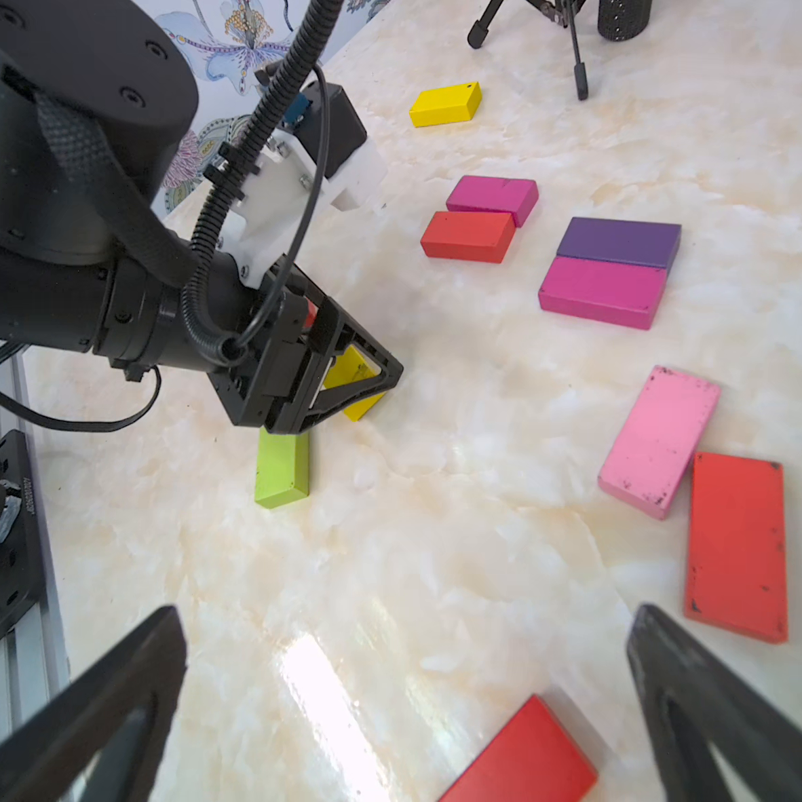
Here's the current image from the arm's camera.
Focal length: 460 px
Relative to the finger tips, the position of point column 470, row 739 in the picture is lower.
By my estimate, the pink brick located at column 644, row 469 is 7.8 inches from the camera.
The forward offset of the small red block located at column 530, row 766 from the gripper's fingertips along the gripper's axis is 1.1 inches.
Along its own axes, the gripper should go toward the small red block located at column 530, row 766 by 1.8 inches right and 4.1 inches down.
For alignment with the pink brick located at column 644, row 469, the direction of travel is right.
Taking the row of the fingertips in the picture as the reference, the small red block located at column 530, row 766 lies below it.
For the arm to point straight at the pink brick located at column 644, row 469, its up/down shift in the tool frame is 1.3 inches down.
